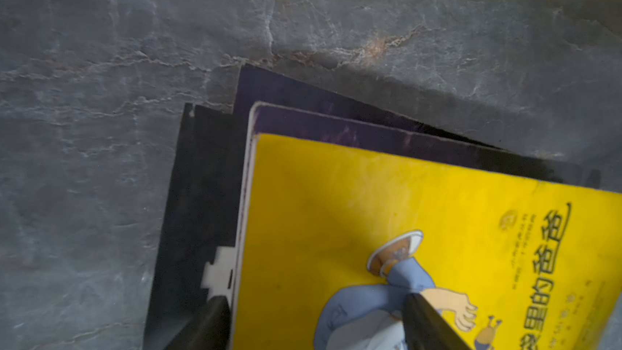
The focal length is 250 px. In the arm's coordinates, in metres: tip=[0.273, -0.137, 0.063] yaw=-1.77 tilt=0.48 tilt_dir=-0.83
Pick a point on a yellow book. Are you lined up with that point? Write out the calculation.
Yellow book: pixel (364, 227)
Where the gripper would land: (309, 312)
Offset right in the picture ≈ 0.013 m
Offset up in the picture ≈ 0.034 m
Picture right, in the arm's axes = (cos(yaw), sin(yaw)) = (cos(-1.77), sin(-1.77)) = (-0.198, -0.980)
Picture up, in the arm's axes = (-sin(yaw), cos(yaw)) = (0.980, -0.198)
Move = offset right × picture right + offset up × picture up = 0.013 × (-0.198, -0.980) + 0.034 × (0.980, -0.198) = (0.031, -0.019) m
Goal = tip + move = (0.273, -0.137) + (0.031, -0.019) = (0.304, -0.156) m
Distance to move = √(0.031² + (-0.019)²) = 0.036 m
Lined up (within 0.02 m)? 0.036 ≥ 0.02, so no
